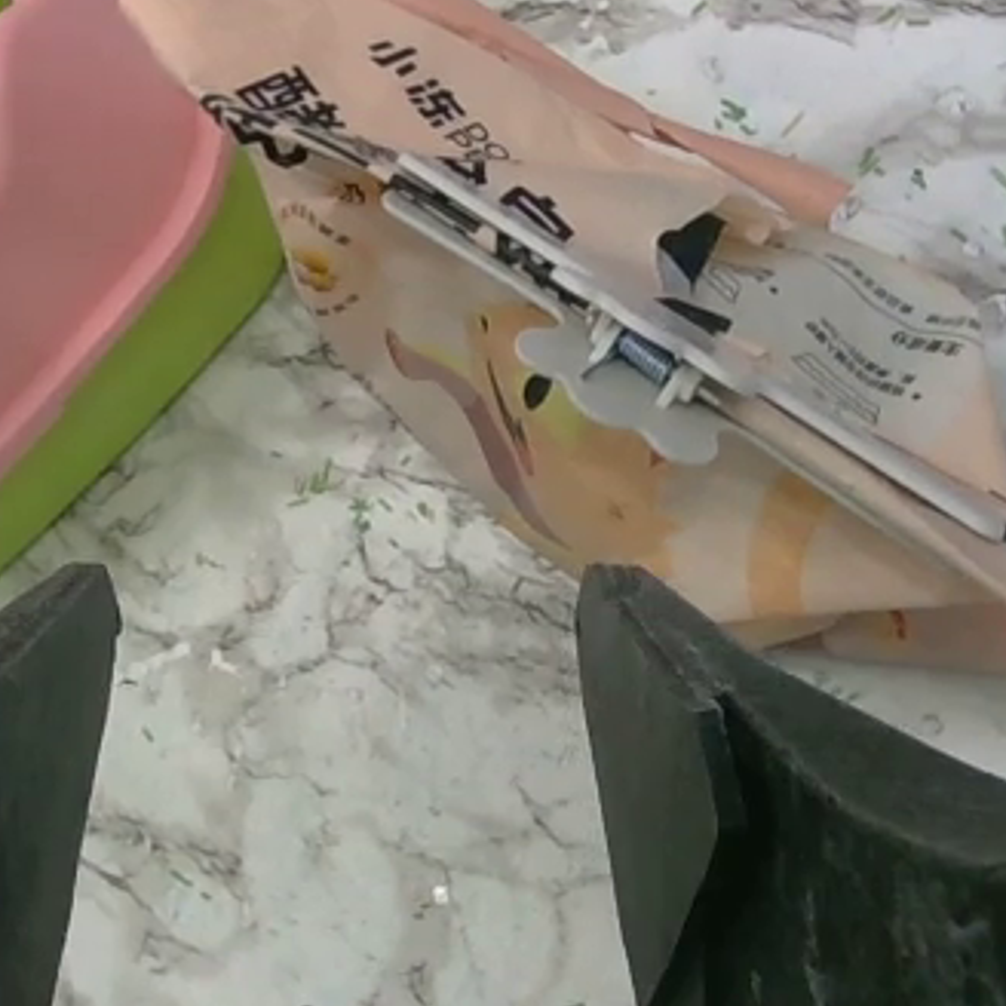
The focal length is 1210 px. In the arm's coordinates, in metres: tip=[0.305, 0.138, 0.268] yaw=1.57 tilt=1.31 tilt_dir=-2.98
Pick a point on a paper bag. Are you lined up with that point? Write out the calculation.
Paper bag: pixel (795, 544)
Going straight down, the gripper lands at: (828, 769)
Gap right in the picture ≈ 0.023 m, after correcting for the viewing angle (in raw pixels, the point is left of the landing spot)
Gap up in the picture ≈ 0.037 m
Picture right, in the arm's axes = (cos(yaw), sin(yaw)) = (cos(1.57), sin(1.57)) = (0.001, 1.000)
Picture up, in the arm's axes = (-sin(yaw), cos(yaw)) = (-1.000, 0.001)
Move = gap right × picture right + gap up × picture up = 0.023 × (0.001, 1.000) + 0.037 × (-1.000, 0.001) = (-0.037, 0.023) m
New position = tip + move = (0.305, 0.138) + (-0.037, 0.023) = (0.268, 0.161) m
Distance to move = √((-0.037)² + 0.023²) = 0.044 m
Lined up (within 0.02 m)? 0.044 ≥ 0.02, so no
